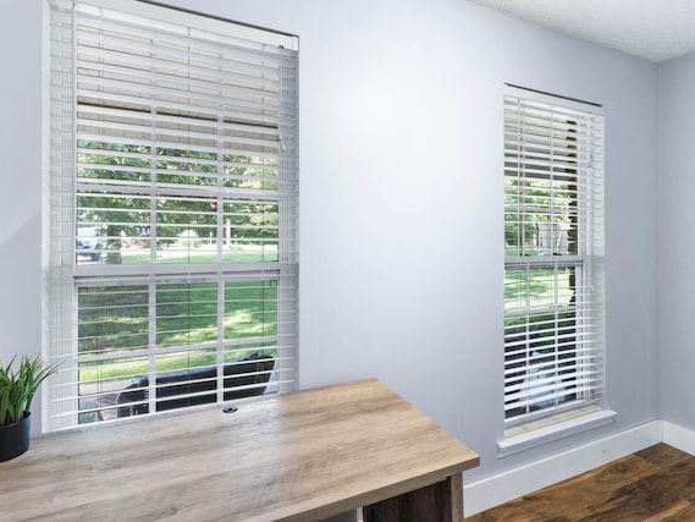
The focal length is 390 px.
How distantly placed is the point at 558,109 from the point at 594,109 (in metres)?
0.30

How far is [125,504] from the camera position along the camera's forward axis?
861 mm

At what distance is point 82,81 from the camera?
131 centimetres

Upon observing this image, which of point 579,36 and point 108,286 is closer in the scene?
point 108,286

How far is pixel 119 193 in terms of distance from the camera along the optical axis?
140cm

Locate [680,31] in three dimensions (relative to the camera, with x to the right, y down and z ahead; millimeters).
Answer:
(1890, -1301, 2194)

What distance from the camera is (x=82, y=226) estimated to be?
1.37m

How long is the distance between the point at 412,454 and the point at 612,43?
2658 millimetres

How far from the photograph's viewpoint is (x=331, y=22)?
1.63 metres

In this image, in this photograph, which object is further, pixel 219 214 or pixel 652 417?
pixel 652 417

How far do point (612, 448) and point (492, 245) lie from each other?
5.13 feet

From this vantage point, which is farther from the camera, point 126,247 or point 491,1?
point 491,1

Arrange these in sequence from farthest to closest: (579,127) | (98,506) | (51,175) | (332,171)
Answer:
(579,127)
(332,171)
(51,175)
(98,506)

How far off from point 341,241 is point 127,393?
102 cm

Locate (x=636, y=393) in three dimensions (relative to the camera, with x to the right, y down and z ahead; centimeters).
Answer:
(190, 87, 254)

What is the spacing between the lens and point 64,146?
1329mm

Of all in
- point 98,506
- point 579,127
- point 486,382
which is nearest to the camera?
point 98,506

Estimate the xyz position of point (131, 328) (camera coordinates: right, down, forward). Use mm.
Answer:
(-805, 250, 1446)

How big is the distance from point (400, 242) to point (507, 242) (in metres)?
0.73

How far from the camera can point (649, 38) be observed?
2.28 m

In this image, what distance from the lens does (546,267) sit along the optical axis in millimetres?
2285

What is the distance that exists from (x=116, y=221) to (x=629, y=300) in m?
2.91

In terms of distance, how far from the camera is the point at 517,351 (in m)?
2.13
